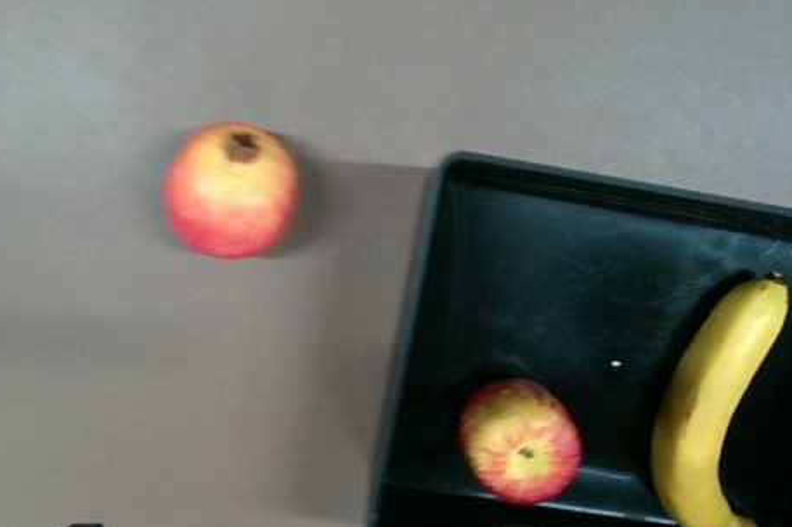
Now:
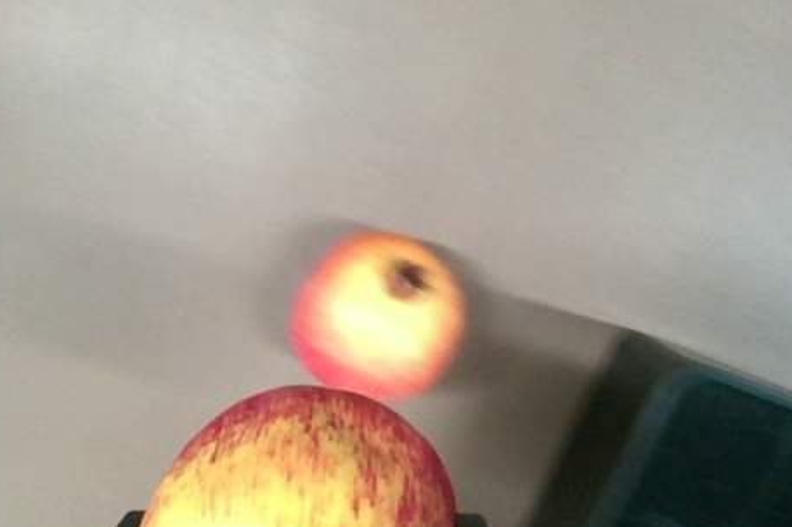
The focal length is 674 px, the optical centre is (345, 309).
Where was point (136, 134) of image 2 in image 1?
[8, 92]
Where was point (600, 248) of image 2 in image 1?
[397, 107]
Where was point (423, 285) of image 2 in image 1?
[254, 147]
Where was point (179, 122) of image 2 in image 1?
[42, 74]
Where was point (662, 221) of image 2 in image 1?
[438, 75]
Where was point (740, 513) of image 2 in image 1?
[552, 293]
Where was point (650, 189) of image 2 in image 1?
[423, 53]
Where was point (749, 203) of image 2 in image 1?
[497, 49]
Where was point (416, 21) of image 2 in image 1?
out of view
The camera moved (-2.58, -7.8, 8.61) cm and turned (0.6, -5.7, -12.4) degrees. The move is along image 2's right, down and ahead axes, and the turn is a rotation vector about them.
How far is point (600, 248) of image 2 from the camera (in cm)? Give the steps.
Same point in image 1: (397, 107)
Lens distortion: small
With the camera's turn undone = (397, 107) rotated by (-0.6, 5.7, 12.4) degrees = (507, 135)
Shift in y = 135 − 248 = -113 px
Pixels from centre = 135 − 309 = -174 px
Depth = (focal length × move down − pixels from centre × move ahead) ÷ shift = (674 × (-7.8) − (-174) × 8.61) ÷ (-113) = (-5257.2 − (-1498.14)) ÷ (-113) = -3759.06 ÷ (-113) = 33.3 cm
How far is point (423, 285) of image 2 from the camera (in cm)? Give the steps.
Same point in image 1: (254, 147)
Lens distortion: small
With the camera's turn undone = (254, 147) rotated by (-0.6, 5.7, 12.4) degrees = (357, 147)
Shift in y = 147 − 285 = -138 px
Pixels from centre = 147 − 309 = -162 px
Depth = (focal length × move down − pixels from centre × move ahead) ÷ shift = (674 × (-7.8) − (-162) × 8.61) ÷ (-138) = (-5257.2 − (-1394.82)) ÷ (-138) = -3862.38 ÷ (-138) = 28.0 cm
